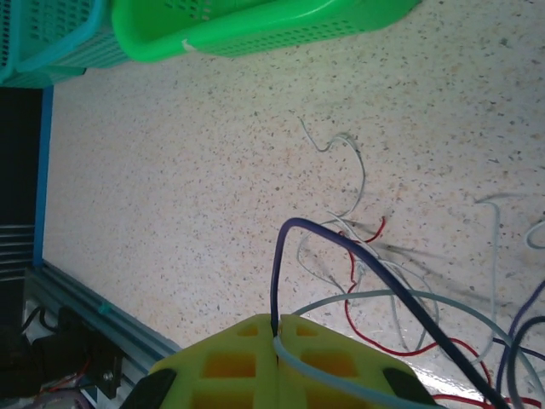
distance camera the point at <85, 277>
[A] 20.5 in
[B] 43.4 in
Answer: A
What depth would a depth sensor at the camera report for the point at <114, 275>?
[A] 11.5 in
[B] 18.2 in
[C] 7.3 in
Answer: B
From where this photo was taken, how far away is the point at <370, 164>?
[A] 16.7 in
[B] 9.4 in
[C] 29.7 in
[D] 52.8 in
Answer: B
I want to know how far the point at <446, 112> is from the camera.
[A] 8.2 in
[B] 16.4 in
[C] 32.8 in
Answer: A
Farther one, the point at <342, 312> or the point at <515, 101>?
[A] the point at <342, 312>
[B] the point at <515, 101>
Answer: A
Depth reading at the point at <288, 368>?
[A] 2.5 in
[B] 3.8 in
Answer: A
